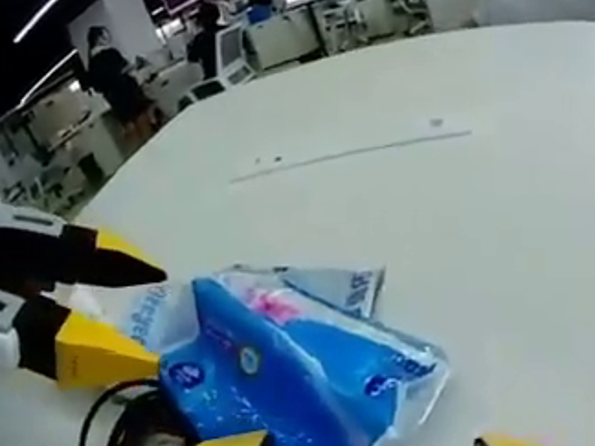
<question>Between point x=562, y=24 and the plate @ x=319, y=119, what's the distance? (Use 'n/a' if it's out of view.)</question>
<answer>n/a</answer>
<question>Do you have the pack in sight? (yes/no)</question>
<answer>yes</answer>
